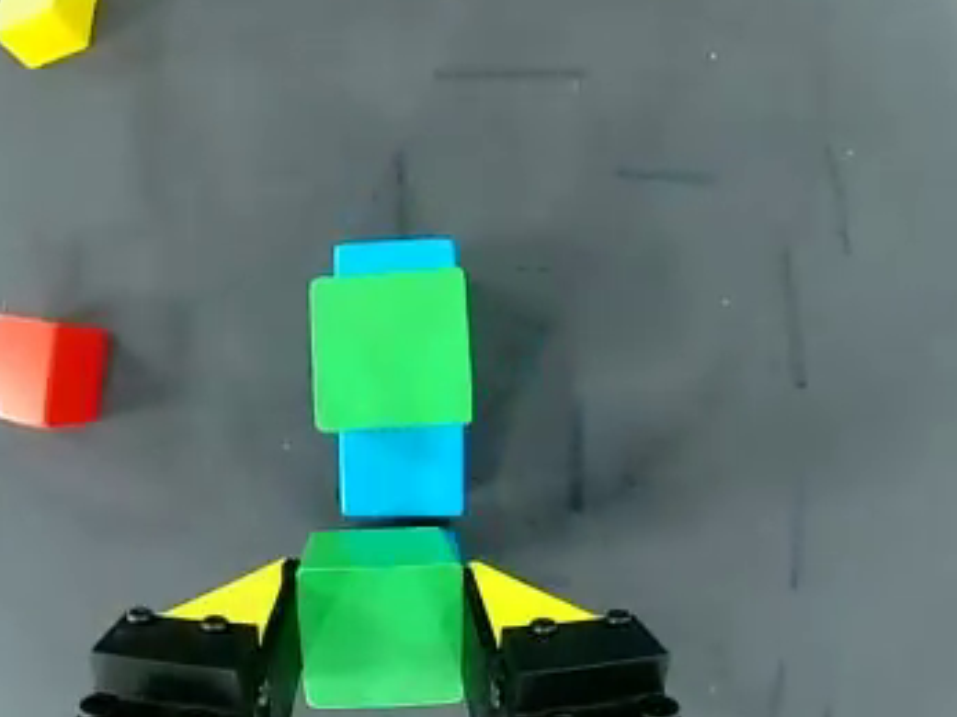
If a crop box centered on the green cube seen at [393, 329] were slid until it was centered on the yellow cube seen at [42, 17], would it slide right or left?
left

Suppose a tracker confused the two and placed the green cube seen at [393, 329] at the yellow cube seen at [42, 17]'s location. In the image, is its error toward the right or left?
left

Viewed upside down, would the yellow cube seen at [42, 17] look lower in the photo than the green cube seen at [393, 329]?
yes

